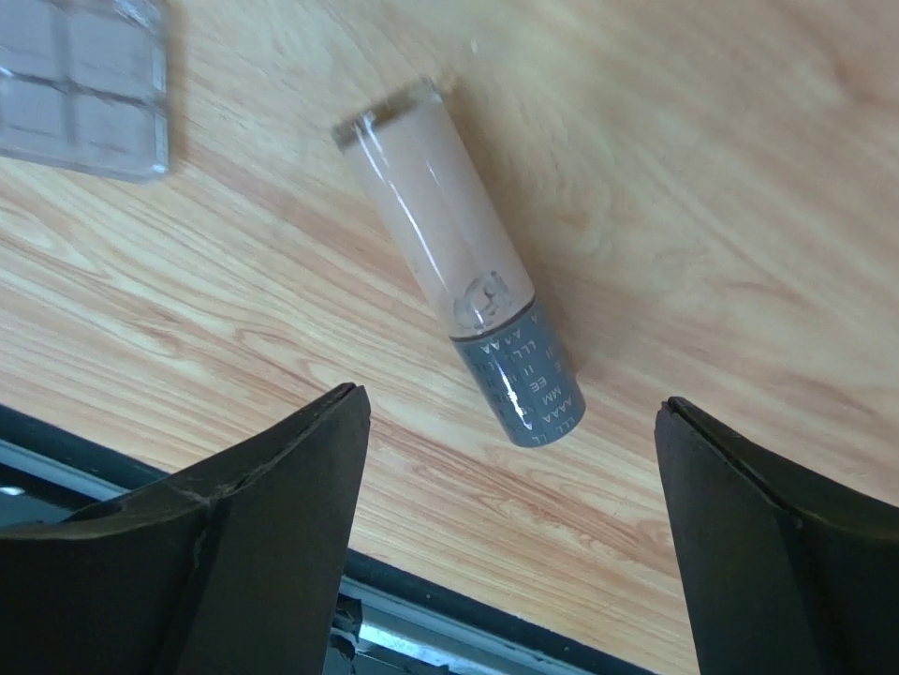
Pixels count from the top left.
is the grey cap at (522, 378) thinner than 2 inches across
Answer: yes
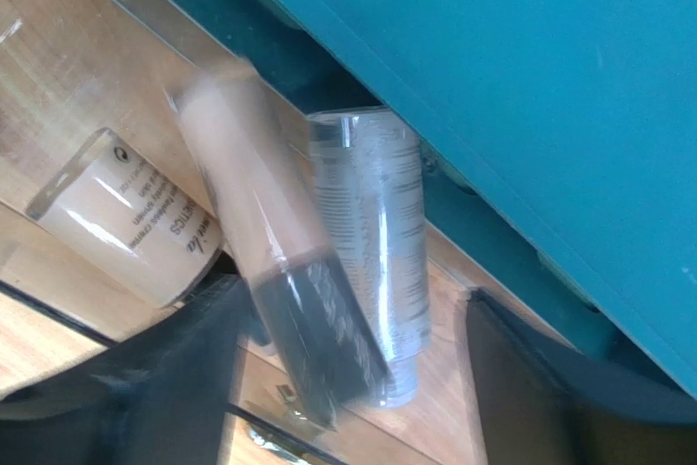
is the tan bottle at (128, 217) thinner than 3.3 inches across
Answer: yes
